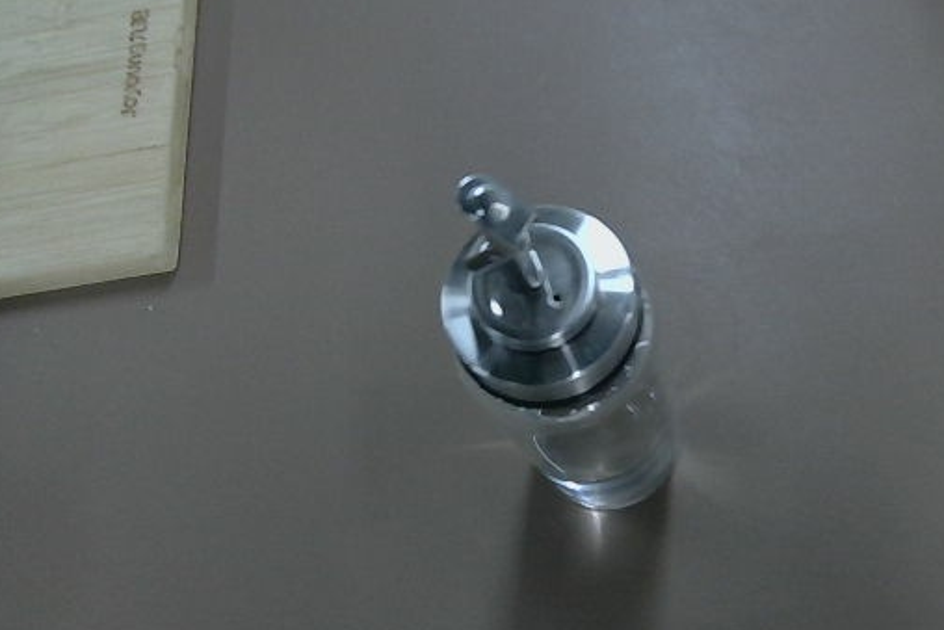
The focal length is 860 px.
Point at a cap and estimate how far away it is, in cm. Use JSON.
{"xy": [541, 305], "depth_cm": 22.4}
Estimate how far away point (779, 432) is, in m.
0.36
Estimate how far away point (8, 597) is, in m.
0.38
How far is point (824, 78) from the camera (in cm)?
42.4
